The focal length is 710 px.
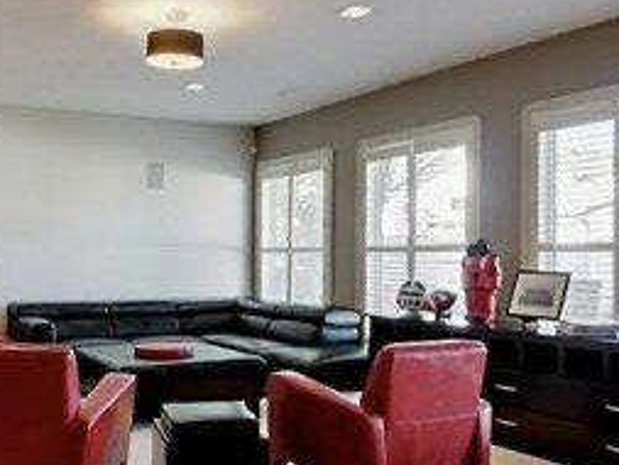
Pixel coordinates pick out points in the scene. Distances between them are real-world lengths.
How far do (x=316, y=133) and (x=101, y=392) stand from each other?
4.56 meters

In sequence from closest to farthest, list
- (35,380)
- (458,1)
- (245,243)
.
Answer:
(35,380)
(458,1)
(245,243)

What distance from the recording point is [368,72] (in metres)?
5.97

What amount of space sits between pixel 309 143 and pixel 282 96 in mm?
820

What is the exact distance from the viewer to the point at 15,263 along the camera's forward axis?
21.3 feet

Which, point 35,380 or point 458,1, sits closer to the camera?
point 35,380

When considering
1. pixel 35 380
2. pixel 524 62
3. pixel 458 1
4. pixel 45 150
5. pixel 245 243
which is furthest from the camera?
pixel 245 243

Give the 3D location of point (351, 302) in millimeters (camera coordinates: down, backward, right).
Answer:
(654, -6877, 336)

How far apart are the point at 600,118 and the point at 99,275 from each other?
14.9 feet

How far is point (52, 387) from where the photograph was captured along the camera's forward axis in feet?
8.87

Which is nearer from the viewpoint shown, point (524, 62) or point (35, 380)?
point (35, 380)

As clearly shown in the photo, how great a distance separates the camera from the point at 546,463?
14.6 feet

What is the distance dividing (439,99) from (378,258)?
58.3 inches

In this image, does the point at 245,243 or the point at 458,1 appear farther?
the point at 245,243

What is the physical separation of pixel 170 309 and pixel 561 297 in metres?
3.42

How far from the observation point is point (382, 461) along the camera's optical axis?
125 inches

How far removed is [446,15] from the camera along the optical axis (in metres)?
4.65

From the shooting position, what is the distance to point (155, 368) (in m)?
4.72

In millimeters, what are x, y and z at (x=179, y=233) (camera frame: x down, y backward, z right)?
(11, -7561, -1422)

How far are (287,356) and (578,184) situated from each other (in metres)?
2.30

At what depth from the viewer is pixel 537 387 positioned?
4.59m

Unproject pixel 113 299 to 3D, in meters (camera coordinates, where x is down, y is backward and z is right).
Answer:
(0.68, -6.91, -1.98)

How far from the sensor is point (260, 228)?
26.4 feet
